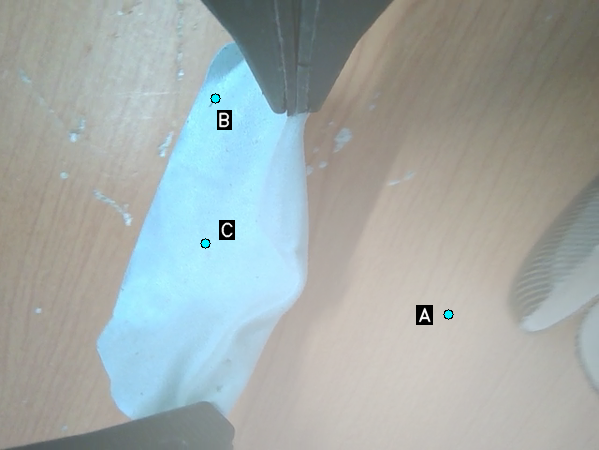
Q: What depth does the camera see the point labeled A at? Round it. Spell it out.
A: Fourteen centimetres
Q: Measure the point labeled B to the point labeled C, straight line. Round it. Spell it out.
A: Five centimetres
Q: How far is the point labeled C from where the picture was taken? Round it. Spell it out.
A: Fourteen centimetres
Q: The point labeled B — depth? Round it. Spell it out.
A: Thirteen centimetres
